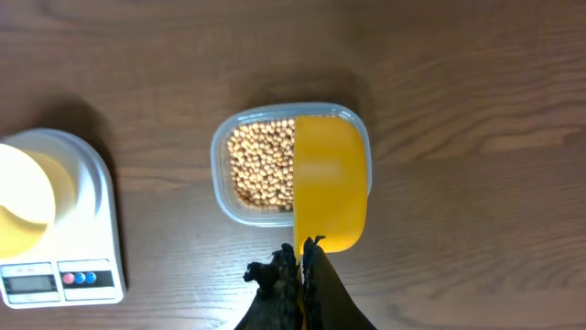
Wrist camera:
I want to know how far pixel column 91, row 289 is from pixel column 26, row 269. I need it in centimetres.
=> About 8.3 centimetres
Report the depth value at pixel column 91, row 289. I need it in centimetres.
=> About 37.1 centimetres
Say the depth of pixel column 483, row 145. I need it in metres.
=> About 0.366 metres
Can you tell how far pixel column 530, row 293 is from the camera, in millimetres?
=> About 374 millimetres
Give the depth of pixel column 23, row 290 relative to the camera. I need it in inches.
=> About 14.7 inches
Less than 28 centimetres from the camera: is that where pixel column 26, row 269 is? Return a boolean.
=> False
